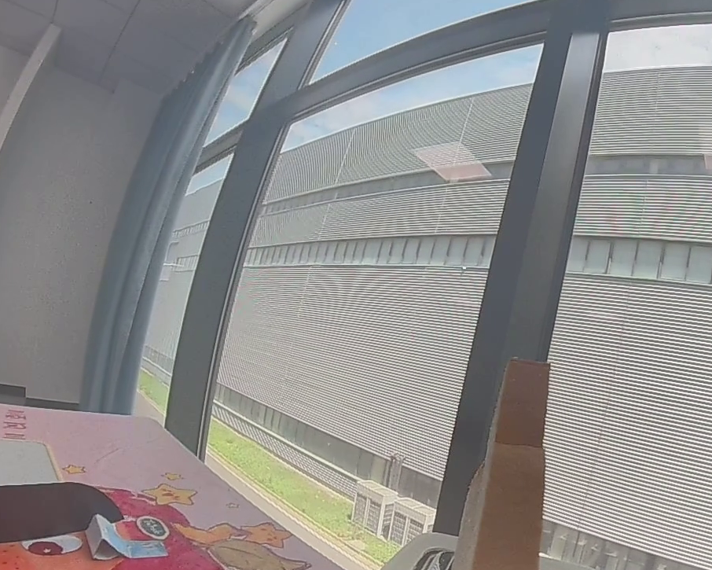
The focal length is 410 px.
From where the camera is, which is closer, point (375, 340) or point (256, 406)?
point (375, 340)

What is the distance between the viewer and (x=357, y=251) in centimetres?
121.6

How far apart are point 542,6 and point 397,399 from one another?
3.506 feet

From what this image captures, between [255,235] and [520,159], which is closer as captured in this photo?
[520,159]

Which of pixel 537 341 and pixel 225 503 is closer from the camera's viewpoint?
pixel 225 503

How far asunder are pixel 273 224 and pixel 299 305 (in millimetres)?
471

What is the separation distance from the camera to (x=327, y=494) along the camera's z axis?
104.8 cm

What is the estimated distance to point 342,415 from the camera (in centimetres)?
107.8

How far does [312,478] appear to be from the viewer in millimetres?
1115

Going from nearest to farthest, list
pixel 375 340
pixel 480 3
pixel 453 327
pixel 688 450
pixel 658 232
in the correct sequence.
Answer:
pixel 688 450 < pixel 658 232 < pixel 453 327 < pixel 375 340 < pixel 480 3

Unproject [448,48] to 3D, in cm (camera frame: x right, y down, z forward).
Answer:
(23.3, -72.9, 118.0)

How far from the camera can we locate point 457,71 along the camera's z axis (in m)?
1.15

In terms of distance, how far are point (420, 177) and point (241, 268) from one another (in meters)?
1.01

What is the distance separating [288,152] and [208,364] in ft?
3.11

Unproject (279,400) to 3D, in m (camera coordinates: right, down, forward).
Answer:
(-0.261, 0.365, 1.336)

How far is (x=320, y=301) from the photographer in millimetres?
1292

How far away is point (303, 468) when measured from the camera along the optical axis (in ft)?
3.80

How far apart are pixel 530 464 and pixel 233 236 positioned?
1.90 meters

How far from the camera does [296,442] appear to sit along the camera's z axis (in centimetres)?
121.2

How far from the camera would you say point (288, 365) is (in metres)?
1.34

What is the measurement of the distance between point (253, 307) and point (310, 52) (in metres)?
1.29

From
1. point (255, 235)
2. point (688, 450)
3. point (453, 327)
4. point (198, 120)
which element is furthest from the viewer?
point (198, 120)

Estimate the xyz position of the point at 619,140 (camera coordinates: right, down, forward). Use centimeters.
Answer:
(51.1, -32.8, 71.9)
